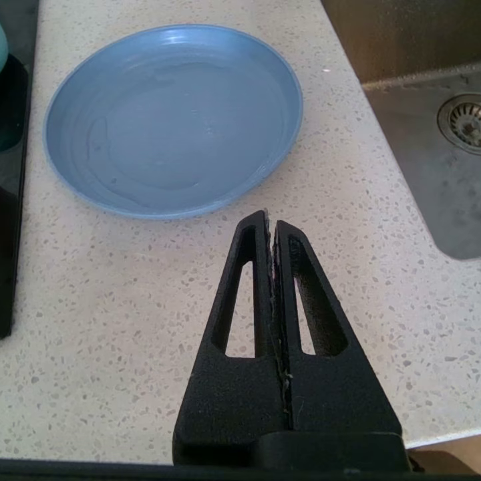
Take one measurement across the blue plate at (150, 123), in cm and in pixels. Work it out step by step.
Physical size ≈ 19.5 cm
Endpoints: (44, 134), (302, 109)
Apparent size = √((302 - 44)² + (134 - 109)²) = 259 px
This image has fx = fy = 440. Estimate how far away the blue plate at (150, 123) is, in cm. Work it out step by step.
Distance from the camera = focal length · physical size / apparent size = 440 · 19.5 / 259 = 33.1 cm
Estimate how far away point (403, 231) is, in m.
0.298
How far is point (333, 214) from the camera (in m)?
0.308
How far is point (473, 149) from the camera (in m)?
0.607
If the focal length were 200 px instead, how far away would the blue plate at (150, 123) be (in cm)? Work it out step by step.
Distance from the camera = focal length · physical size / apparent size = 200 · 19.5 / 259 = 15.1 cm
